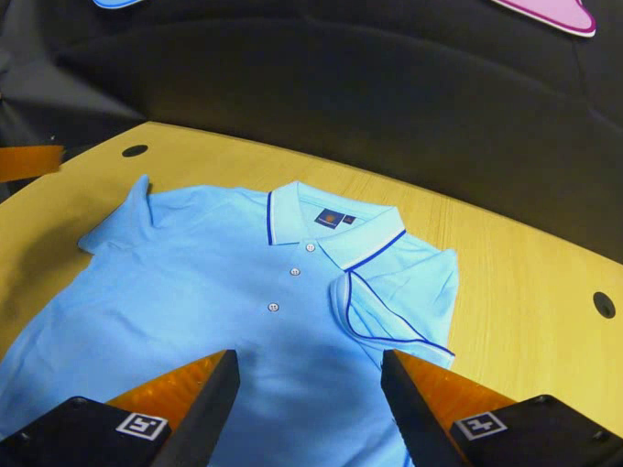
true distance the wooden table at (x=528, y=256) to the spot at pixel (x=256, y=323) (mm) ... 341
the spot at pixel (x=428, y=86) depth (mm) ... 277
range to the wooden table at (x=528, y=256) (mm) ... 308
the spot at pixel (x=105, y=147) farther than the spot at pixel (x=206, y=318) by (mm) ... 275
